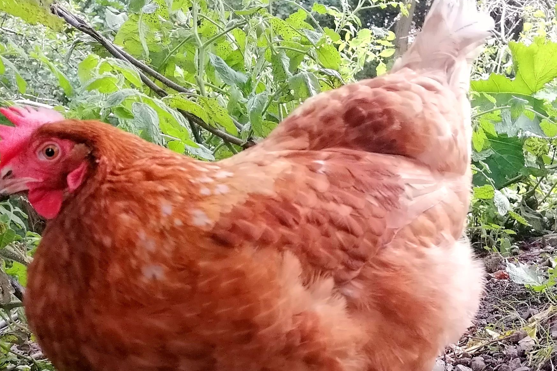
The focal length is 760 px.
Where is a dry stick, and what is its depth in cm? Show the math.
Location: (142, 76)
Endpoints: (54, 3), (246, 147)
Size in the image = sqrt((246 - 54)^2 + (147 - 3)^2) = 240 px
True size: about 22.1 cm
Depth = focal length * true size / size in the image = 760 * 22.1 / 240 = 70.0 cm
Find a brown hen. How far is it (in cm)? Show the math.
Location: (262, 249)
Endpoints: (28, 318), (469, 188)
Size in the image = sqrt((469 - 28)^2 + (318 - 188)^2) = 460 px
True size: about 29.3 cm
Depth = focal length * true size / size in the image = 760 * 29.3 / 460 = 48.4 cm
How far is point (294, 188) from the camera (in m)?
0.513
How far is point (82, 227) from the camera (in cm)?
45.7
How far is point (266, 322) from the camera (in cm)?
46.4
